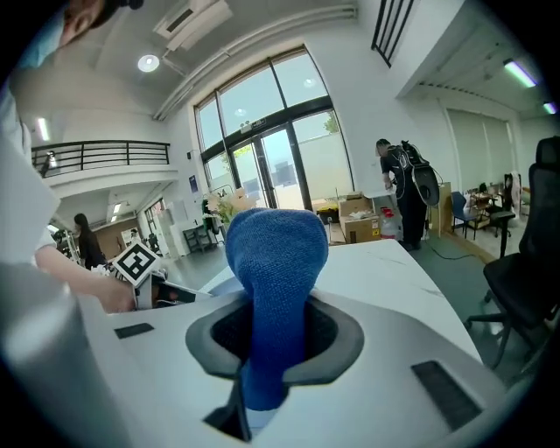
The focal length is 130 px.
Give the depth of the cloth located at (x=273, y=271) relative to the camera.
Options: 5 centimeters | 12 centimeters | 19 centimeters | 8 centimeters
8 centimeters
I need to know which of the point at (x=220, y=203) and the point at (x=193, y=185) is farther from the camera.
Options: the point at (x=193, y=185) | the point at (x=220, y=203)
the point at (x=193, y=185)
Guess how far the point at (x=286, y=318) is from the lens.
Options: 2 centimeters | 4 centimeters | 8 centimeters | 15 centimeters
8 centimeters
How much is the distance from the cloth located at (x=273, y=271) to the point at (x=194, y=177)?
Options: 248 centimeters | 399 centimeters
399 centimeters
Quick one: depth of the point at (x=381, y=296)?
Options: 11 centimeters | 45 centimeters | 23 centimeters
23 centimeters
